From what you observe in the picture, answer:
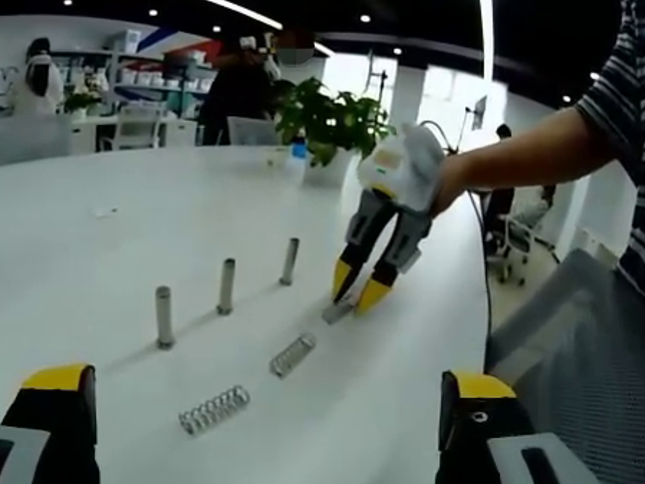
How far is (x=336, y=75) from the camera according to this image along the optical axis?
17.518ft

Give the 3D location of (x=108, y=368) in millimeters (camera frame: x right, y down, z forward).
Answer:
(-161, 102, 177)

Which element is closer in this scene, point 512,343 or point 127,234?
point 512,343

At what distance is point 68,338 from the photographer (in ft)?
0.60

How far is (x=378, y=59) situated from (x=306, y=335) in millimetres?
5926

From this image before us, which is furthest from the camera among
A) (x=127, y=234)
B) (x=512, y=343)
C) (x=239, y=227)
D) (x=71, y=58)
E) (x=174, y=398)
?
(x=71, y=58)

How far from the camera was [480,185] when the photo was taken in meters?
0.33

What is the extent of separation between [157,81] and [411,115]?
435.2 centimetres

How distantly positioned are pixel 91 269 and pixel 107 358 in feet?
0.49

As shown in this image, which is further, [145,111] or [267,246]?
[145,111]

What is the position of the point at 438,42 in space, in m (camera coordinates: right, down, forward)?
(2.083, -3.238, 3.996)

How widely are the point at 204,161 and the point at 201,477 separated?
981mm

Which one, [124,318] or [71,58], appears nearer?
[124,318]

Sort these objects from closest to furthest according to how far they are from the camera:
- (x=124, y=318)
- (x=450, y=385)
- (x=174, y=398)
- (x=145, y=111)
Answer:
(x=450, y=385) → (x=174, y=398) → (x=124, y=318) → (x=145, y=111)

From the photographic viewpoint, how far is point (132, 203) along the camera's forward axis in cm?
48.9

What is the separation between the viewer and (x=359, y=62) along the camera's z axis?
199.84 inches

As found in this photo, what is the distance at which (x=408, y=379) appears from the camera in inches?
10.02

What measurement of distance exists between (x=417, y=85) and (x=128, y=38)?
5057mm

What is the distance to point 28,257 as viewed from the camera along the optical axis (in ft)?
0.81

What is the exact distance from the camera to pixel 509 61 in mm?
3516

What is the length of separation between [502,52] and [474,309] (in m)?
4.96

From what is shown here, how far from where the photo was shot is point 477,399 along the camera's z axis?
84 millimetres

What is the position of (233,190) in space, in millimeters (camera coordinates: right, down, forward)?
(-208, -122, 686)
